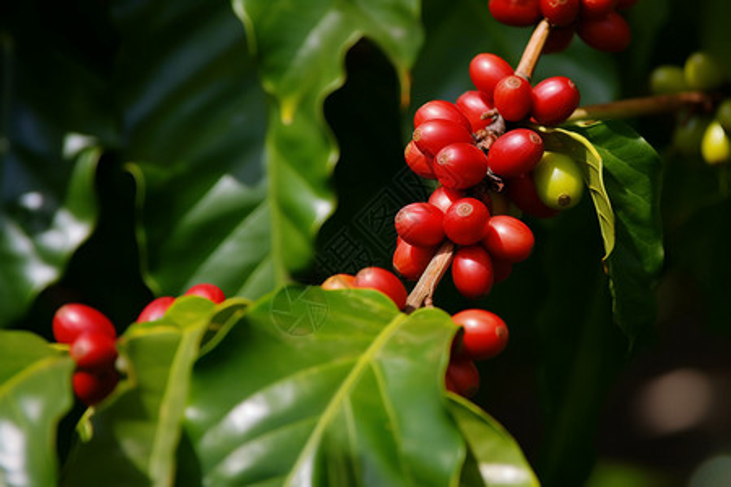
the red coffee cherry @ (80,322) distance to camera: 334 millimeters
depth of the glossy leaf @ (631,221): 371 millimeters
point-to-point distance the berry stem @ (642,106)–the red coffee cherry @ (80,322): 185 millimeters
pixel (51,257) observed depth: 500 millimeters
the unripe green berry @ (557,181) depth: 349 millimeters
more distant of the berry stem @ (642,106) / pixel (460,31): pixel (460,31)
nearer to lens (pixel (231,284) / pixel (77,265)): pixel (231,284)
